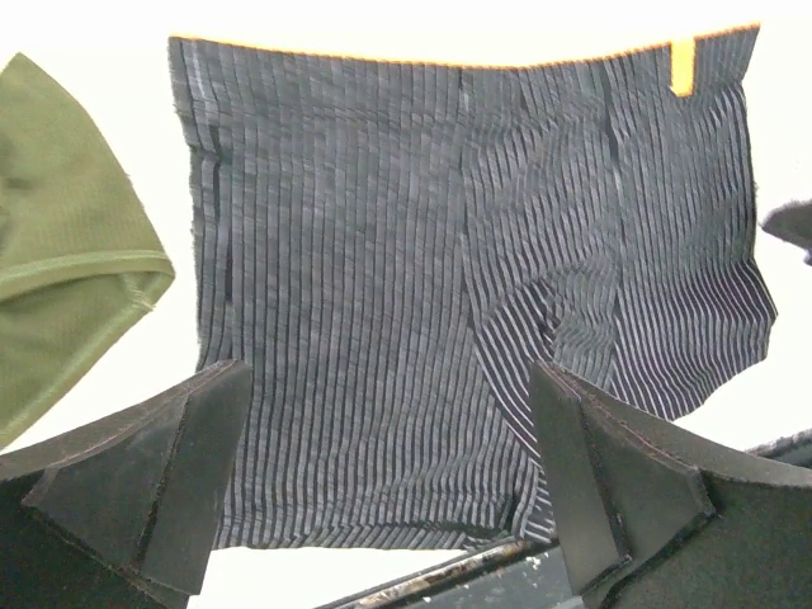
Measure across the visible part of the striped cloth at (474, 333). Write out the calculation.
True size: about 25.8 cm
Opposite edges: (470, 69), (478, 542)
Apparent size = sqrt((478 - 470)^2 + (542 - 69)^2) = 473 px
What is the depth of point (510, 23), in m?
0.244
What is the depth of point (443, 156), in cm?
24.4
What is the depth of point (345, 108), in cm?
22.4
